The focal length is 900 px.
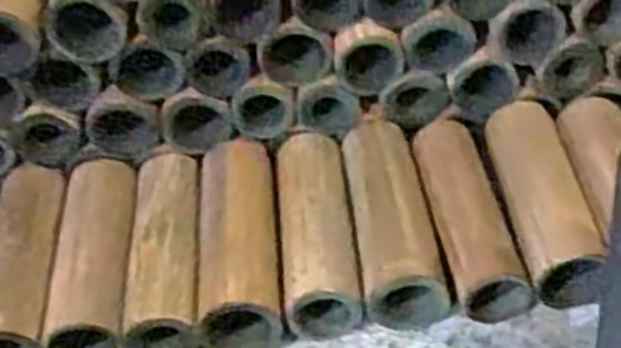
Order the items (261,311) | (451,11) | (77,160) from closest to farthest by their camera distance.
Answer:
(261,311) < (451,11) < (77,160)

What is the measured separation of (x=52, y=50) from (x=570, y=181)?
40.2 centimetres

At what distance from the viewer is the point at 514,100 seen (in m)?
0.724

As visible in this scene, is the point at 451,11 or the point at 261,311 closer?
the point at 261,311

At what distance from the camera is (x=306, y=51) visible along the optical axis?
69.3 cm

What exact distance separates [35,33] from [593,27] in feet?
1.408

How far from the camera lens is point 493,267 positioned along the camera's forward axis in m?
0.619

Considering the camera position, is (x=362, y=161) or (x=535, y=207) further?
(x=362, y=161)

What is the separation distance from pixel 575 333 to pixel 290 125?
27.8 centimetres

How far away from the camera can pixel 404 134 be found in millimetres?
728

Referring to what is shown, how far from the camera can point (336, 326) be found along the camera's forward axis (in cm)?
64.0

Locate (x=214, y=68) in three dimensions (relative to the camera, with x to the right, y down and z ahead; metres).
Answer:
(-0.074, -0.082, 0.706)

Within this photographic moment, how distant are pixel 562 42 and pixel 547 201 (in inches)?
5.48

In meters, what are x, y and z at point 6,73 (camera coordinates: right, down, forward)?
(-0.233, -0.078, 0.708)

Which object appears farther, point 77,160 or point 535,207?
point 77,160

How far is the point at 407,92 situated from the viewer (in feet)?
2.358

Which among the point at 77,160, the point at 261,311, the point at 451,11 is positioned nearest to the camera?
the point at 261,311

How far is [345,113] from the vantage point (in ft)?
2.383

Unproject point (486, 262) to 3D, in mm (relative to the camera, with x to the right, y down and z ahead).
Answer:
(123, 62, 620)

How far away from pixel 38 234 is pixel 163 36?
174 mm

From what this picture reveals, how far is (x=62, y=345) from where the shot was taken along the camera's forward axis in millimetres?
633

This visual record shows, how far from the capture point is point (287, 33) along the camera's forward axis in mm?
680

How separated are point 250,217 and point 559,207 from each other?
22.4cm
